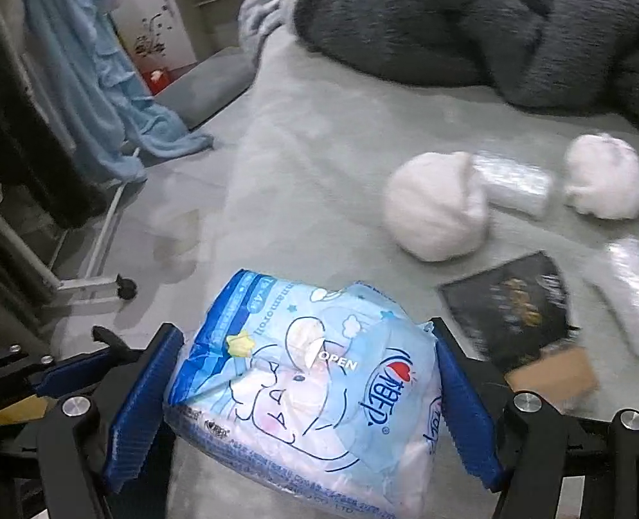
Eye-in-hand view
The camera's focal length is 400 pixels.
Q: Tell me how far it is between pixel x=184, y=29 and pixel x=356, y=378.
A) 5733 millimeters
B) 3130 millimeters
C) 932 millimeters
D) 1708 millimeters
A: D
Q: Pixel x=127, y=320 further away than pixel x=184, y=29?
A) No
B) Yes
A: A
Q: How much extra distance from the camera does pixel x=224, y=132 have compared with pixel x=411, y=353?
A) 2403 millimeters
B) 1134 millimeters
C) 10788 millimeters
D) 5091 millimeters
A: B
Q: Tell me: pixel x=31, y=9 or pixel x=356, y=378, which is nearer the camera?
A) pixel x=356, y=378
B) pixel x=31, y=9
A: A
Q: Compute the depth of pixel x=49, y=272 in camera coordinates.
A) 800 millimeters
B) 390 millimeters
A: A
